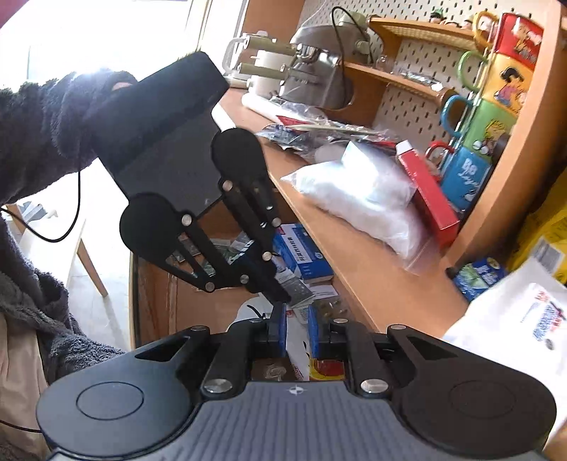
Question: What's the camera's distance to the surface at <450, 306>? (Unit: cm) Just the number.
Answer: 18.8

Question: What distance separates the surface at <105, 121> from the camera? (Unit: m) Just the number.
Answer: 0.095

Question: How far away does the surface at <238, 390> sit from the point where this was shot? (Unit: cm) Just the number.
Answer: 5.4

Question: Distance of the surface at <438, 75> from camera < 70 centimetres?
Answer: Yes

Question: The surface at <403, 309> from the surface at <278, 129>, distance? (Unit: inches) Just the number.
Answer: 10.6

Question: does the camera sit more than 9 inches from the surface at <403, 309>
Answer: No

